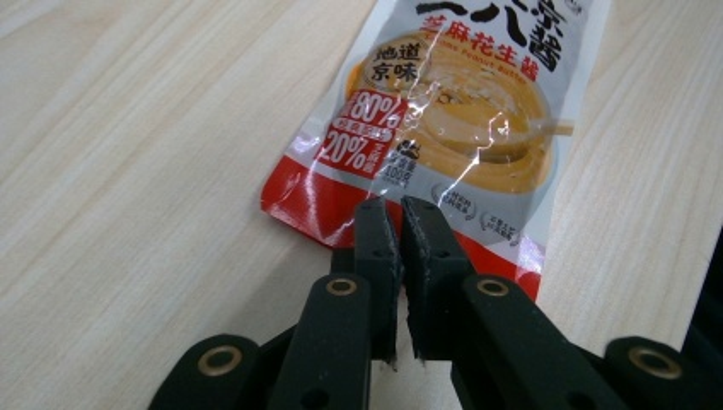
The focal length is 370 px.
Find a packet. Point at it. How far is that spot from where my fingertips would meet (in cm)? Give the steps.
Where the fingertips would meet: pixel (393, 229), depth ≈ 11.4 cm
Packet: pixel (440, 123), depth ≈ 12.3 cm
Ahead = object depth - fingertip depth = 12.3 - 11.4 = 0.9 cm
Right of the fingertips ≈ 1.7 cm
Down from the fingertips ≈ -3.4 cm
Total distance = sqrt(ahead^2 + right^2 + down^2) = sqrt(0.9^2 + 1.7^2 + (-3.4)^2) = 3.9 cm
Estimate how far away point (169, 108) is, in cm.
13.5
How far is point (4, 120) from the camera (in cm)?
12.8
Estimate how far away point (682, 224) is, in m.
0.140
